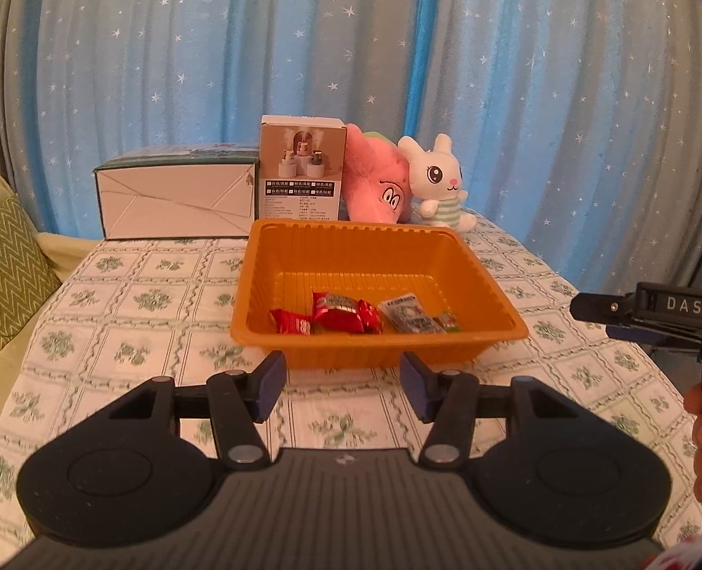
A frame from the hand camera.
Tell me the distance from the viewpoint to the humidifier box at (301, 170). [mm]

~504 mm

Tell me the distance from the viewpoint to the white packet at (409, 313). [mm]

~365 mm

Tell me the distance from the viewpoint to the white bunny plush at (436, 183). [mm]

~537 mm

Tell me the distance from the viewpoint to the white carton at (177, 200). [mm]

~462 mm

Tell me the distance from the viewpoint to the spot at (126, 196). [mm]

~433 mm

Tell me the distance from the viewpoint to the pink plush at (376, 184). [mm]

~554 mm

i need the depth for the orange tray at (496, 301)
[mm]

~338 mm

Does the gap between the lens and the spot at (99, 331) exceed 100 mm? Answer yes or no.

Yes

